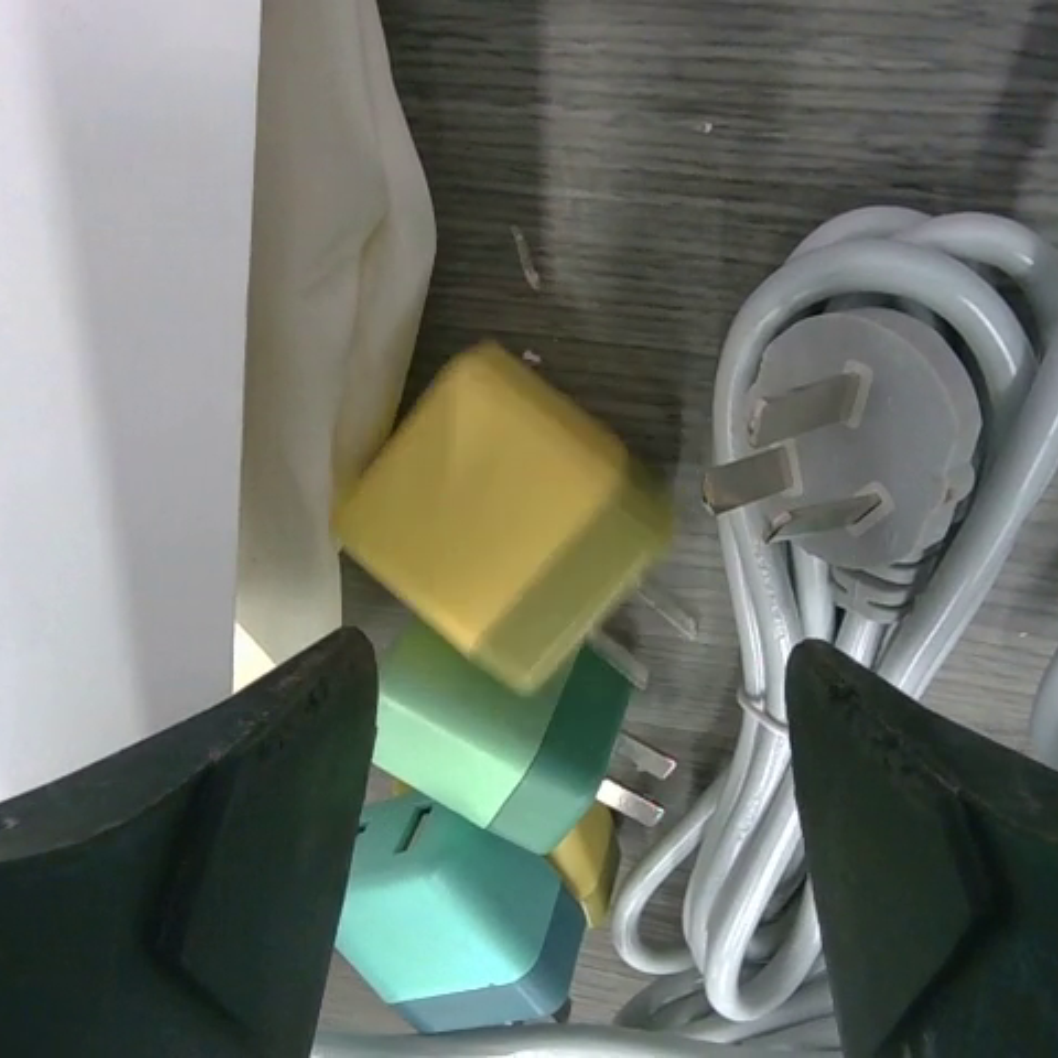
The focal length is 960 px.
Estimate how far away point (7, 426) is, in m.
0.11
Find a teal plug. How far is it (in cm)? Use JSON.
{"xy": [459, 915], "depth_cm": 18.0}
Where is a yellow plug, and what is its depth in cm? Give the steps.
Position in the image: (505, 516)
Edge pixels: (396, 433), (615, 604)
Span in the image = sqrt((615 - 396)^2 + (604 - 433)^2) = 278 px
Physical span: about 4.5 cm
Distance = focal length * physical span / span in the image = 960 * 4.5 / 278 = 15.5 cm
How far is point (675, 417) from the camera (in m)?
0.17
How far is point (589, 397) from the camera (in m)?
0.17
